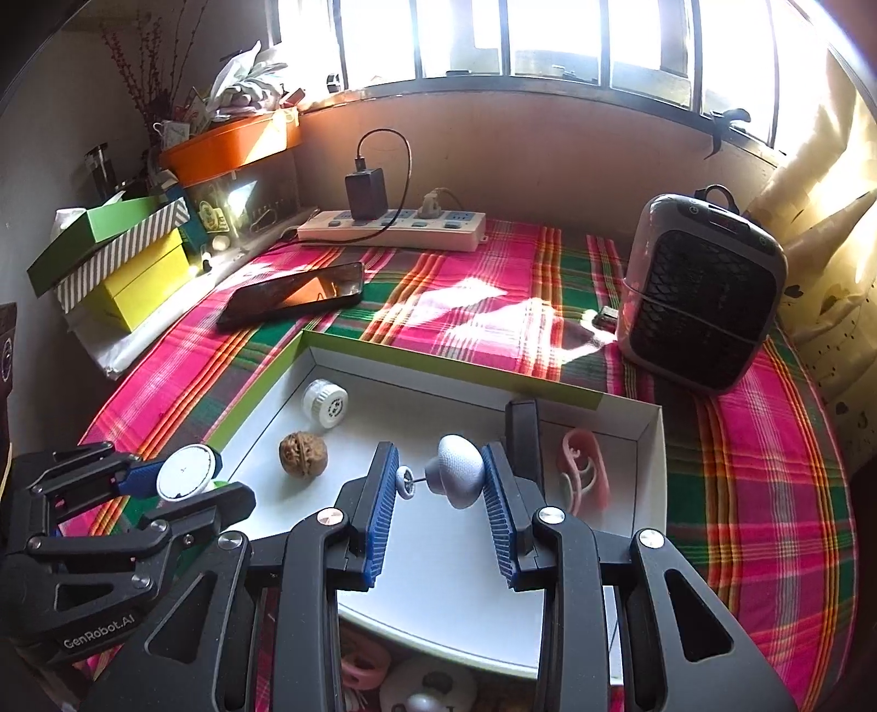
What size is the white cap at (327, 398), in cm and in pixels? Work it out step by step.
True size: about 2.6 cm
Endpoints: (313, 420), (337, 385)
Size in pixels = sqrt((337 - 313)^2 + (420 - 385)^2) = 42 px
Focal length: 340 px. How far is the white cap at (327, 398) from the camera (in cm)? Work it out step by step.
Depth = focal length * true size / size in pixels = 340 * 2.6 / 42 = 21.0 cm
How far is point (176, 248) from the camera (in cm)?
37.6
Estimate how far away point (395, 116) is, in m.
0.428
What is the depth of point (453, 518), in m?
0.163
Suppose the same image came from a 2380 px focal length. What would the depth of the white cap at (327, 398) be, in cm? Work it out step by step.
Depth = focal length * true size / size in pixels = 2380 * 2.6 / 42 = 147.3 cm
